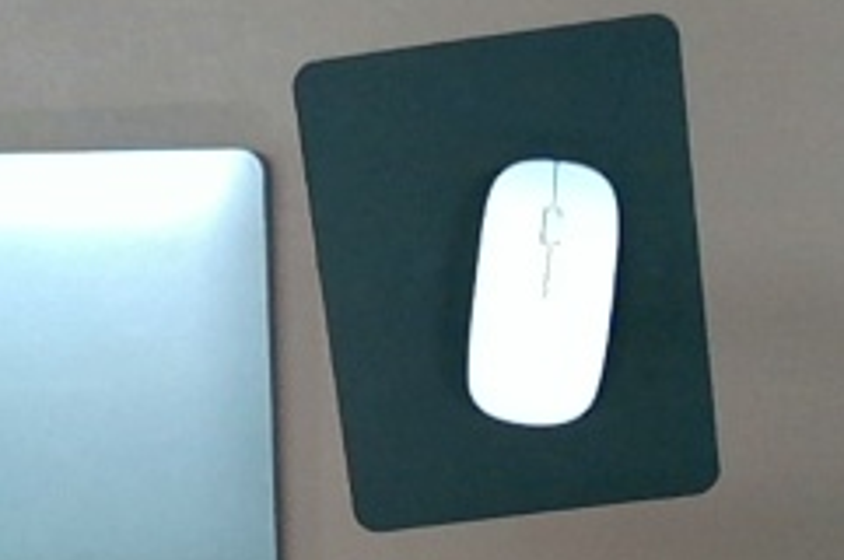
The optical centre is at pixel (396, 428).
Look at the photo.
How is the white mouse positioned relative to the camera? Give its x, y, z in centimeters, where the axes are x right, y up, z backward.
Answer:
6.1, 5.8, -56.3
